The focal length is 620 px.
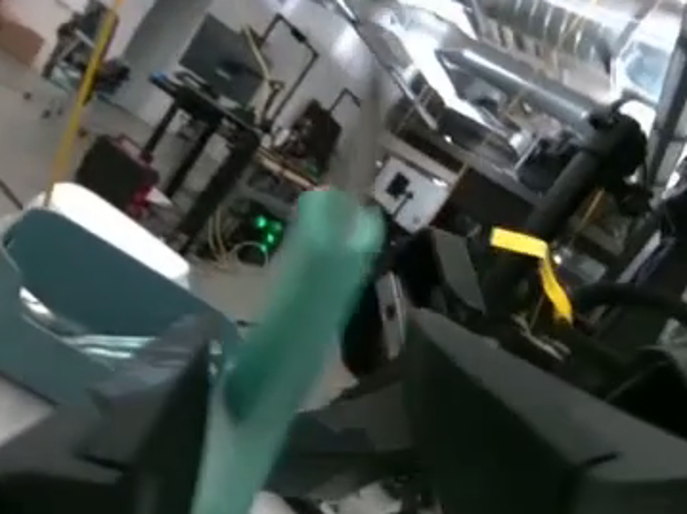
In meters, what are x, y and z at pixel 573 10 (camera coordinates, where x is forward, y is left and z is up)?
(3.995, -1.378, 1.516)

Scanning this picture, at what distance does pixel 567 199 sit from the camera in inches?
39.93

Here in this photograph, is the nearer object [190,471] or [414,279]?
[190,471]

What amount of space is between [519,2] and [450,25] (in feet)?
2.353

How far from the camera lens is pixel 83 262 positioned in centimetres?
49.3

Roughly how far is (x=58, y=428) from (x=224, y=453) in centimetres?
5.5

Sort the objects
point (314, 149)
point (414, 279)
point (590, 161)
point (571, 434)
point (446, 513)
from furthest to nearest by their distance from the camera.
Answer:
point (314, 149) → point (590, 161) → point (414, 279) → point (446, 513) → point (571, 434)

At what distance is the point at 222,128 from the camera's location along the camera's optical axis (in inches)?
154.50

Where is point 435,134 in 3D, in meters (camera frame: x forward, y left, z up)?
(4.898, -0.676, 0.944)

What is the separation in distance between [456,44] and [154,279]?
472.3cm

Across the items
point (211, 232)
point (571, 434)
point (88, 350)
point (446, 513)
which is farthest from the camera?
point (211, 232)

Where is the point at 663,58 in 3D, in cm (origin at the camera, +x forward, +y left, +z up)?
(389.0, -182.8, 116.5)

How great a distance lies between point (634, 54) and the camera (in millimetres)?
3999

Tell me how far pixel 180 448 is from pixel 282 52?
523.2cm

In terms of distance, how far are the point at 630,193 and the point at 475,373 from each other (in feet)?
3.483

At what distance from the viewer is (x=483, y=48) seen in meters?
4.851

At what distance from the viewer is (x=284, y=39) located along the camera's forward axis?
16.433ft

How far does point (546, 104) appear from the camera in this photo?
4.834 meters

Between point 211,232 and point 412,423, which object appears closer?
point 412,423

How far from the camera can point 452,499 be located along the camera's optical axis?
8.9 centimetres

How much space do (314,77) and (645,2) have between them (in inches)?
91.33

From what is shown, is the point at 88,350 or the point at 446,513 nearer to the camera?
the point at 446,513

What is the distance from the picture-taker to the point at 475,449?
81 mm
